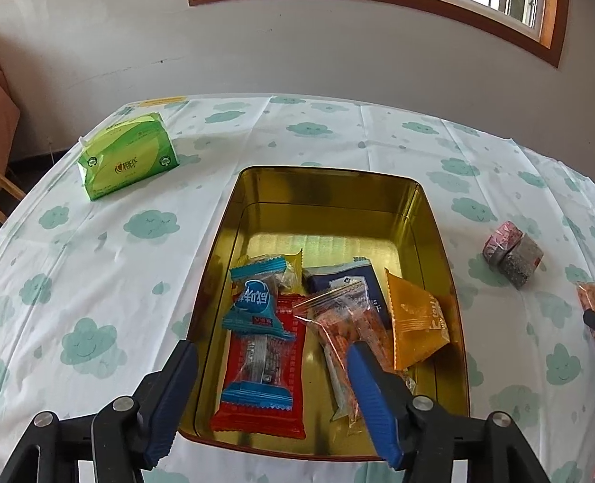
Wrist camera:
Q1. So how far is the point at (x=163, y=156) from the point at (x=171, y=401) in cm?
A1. 34.1 cm

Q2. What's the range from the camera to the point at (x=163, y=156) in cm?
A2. 34.1 cm

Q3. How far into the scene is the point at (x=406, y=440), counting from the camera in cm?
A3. 6.0 cm

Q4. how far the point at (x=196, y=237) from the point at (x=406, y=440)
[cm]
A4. 26.0 cm

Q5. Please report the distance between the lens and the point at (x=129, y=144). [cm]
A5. 31.6 cm

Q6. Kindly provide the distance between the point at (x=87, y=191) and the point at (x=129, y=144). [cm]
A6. 8.4 cm

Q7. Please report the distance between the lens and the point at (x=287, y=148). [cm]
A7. 38.8 cm

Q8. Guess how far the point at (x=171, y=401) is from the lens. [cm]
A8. 7.2 cm

